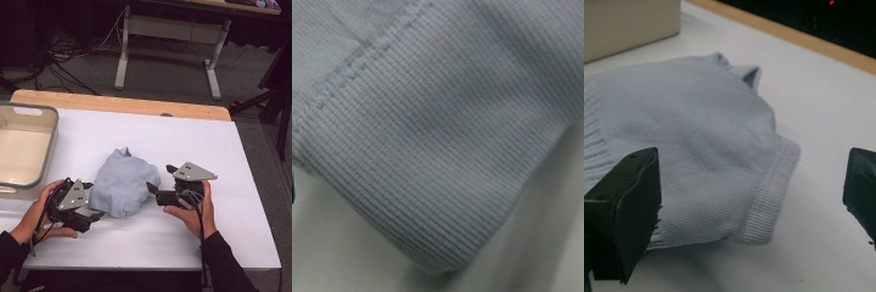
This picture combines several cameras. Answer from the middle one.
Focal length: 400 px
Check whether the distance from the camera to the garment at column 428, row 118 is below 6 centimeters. no
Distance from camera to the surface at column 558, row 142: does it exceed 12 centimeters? yes
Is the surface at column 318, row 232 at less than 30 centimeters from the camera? yes
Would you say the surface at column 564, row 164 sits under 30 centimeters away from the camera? yes
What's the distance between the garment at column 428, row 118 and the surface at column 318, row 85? roughly 3.1 centimeters
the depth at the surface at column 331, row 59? roughly 10.9 centimeters
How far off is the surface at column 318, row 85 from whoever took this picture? roughly 10.7 centimeters
